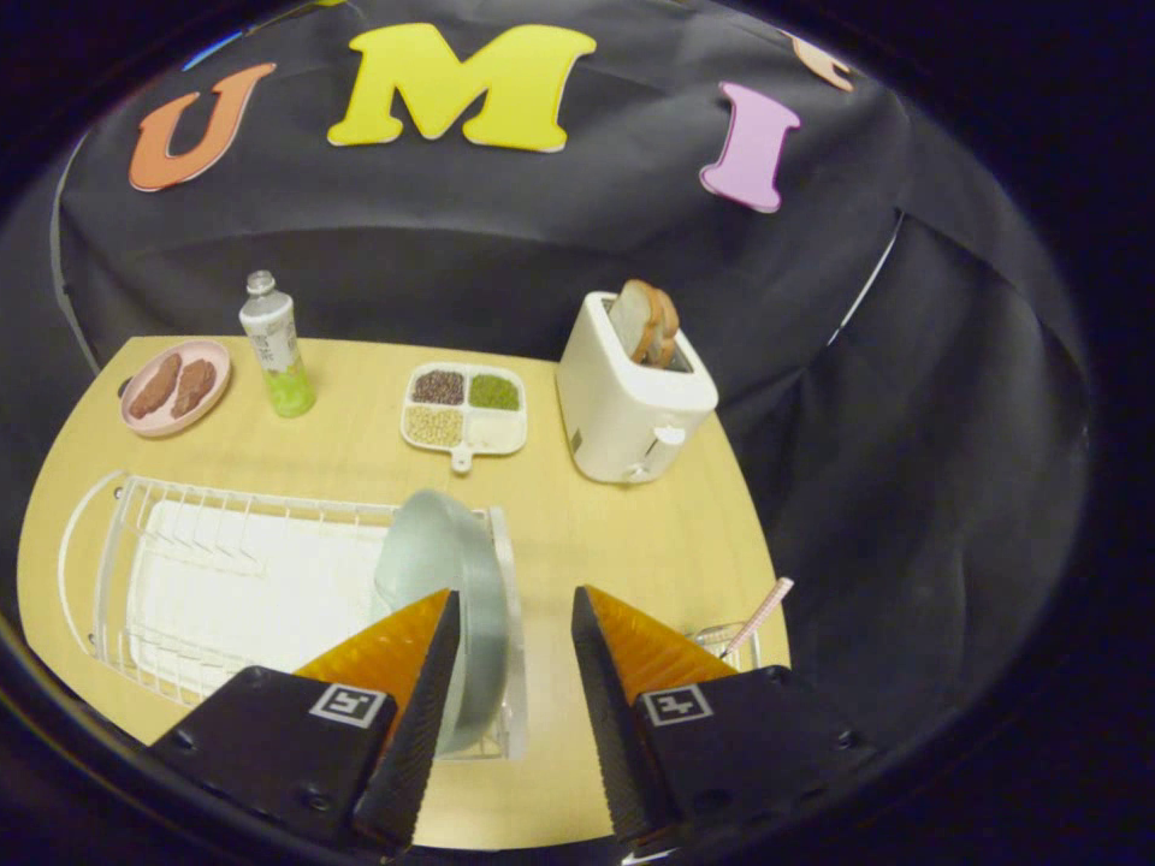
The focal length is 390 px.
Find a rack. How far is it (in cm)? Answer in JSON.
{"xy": [223, 577], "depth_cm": 29.4}
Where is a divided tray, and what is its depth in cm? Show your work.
Pixel: (463, 408)
Opposite edges: (402, 411), (529, 425)
Size in the image = √((529 - 402)² + (425 - 411)²) = 128 px
True size ≈ 17.2 cm
Distance from the camera = focal length · true size / size in the image = 390 · 17.2 / 128 = 52.4 cm
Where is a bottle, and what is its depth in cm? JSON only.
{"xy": [276, 344], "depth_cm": 36.4}
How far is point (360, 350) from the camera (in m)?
0.581
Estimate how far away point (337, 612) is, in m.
0.315
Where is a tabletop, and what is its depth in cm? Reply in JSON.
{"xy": [608, 541], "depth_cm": 44.7}
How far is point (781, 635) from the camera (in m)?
0.381
